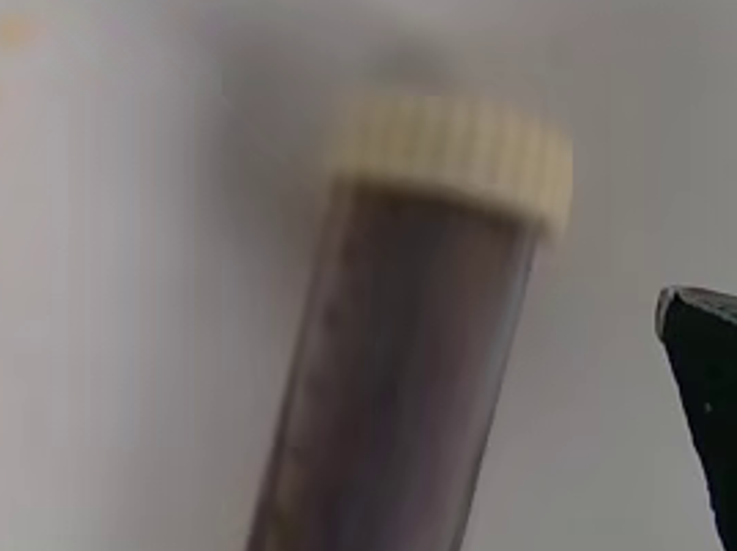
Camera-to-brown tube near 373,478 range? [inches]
It's 5.7 inches away.

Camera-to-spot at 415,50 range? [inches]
It's 6.8 inches away.

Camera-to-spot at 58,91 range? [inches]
It's 6.6 inches away.

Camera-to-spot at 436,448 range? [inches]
It's 5.7 inches away.

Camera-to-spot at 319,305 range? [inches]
It's 5.9 inches away.

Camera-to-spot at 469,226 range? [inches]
It's 5.7 inches away.

